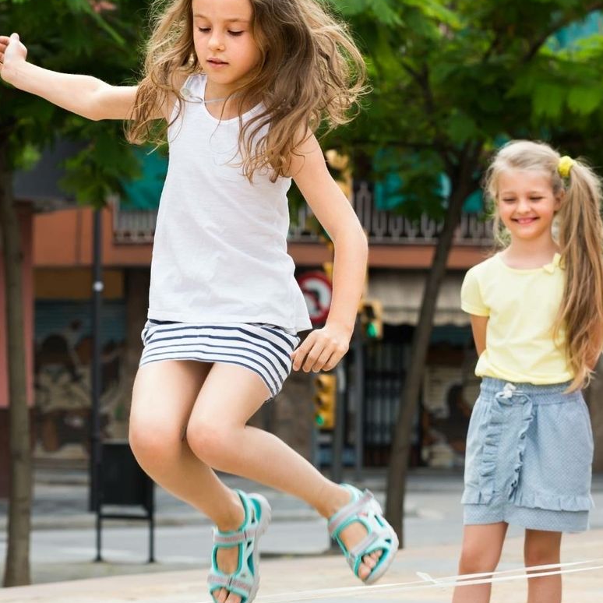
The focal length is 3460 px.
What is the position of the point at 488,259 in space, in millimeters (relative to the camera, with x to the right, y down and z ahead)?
(714, -159, 13209)

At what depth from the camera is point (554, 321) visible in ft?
41.5

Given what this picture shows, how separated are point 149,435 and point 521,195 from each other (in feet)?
13.8

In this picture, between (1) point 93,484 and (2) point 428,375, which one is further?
(2) point 428,375

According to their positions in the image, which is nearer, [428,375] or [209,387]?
[209,387]

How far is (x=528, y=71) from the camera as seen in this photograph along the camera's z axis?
27.6m

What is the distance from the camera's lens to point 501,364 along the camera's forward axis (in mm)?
12853

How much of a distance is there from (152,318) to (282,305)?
374mm

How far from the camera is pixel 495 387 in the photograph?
508 inches

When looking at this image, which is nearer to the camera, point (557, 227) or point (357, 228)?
point (357, 228)

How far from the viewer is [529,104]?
27.6 metres

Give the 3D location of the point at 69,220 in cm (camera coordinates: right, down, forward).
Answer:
(-494, -172, 7380)

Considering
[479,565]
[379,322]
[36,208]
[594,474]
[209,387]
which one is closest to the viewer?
[209,387]

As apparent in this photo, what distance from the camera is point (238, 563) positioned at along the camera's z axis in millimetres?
9619

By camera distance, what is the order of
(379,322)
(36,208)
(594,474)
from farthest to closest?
(594,474) → (36,208) → (379,322)

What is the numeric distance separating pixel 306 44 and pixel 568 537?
24141 millimetres

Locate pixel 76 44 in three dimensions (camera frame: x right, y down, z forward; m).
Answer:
(-1.49, -1.70, 23.00)

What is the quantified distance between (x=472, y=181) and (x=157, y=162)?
2.91 m

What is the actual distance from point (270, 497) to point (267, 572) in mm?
29657

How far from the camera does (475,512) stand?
12.8 metres

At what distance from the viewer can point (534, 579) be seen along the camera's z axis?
12.9m

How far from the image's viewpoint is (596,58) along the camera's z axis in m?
28.7

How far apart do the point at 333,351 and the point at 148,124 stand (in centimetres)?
123
